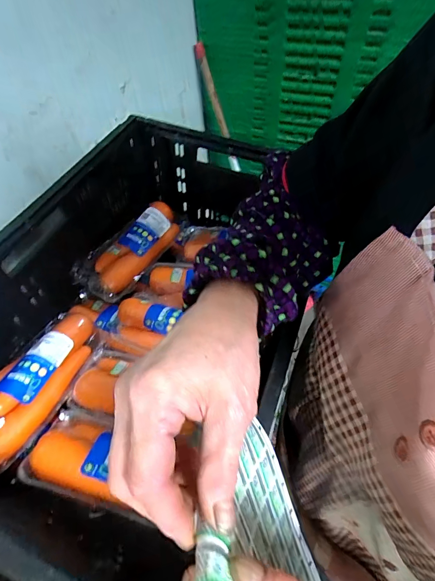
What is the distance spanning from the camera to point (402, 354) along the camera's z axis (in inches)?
8.52

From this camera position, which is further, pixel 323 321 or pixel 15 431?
pixel 15 431

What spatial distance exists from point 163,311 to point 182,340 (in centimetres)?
31.4

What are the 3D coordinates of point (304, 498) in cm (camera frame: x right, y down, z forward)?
(10.6, 25.5, 39.9)

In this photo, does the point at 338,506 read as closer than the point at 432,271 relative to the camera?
No

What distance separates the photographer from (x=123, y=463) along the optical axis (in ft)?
0.543

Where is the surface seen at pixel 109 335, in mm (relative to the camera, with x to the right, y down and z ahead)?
(-173, 71, 519)

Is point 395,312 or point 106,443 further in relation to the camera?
point 106,443

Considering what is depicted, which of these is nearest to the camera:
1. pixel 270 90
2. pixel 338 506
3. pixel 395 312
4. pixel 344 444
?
pixel 395 312

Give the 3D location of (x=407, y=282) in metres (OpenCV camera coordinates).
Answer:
(0.124, -0.005, 0.212)

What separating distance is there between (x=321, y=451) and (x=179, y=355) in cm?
25.4

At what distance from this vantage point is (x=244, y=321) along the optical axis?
19.1cm

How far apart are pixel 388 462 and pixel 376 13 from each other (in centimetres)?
88.7

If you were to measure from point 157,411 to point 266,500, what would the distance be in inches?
6.63

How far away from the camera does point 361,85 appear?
2.650ft

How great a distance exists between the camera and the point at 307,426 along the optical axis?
1.257 ft

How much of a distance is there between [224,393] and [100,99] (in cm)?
72.8

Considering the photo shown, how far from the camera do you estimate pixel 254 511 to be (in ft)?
0.790

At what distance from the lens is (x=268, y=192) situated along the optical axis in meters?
0.311

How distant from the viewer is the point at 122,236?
0.590 meters

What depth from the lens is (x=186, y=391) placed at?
0.513ft

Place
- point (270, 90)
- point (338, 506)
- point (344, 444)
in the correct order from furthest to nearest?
point (270, 90) → point (338, 506) → point (344, 444)

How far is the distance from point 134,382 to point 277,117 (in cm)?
100.3
